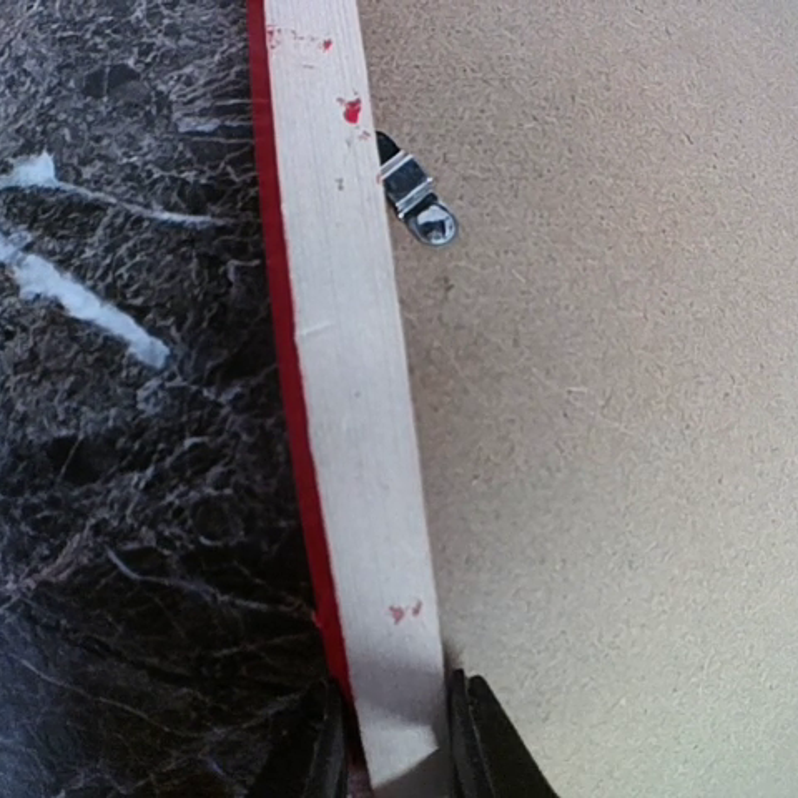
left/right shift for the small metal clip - 0.2 centimeters right
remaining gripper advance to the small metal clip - 3.4 centimeters
